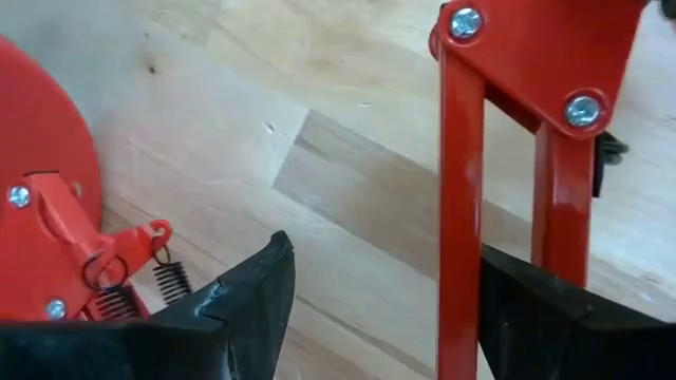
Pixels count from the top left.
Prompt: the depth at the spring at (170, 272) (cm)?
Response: Maybe 18.7 cm.

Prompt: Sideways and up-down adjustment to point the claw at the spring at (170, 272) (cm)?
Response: 10.7 cm left and 5.1 cm down, roughly.

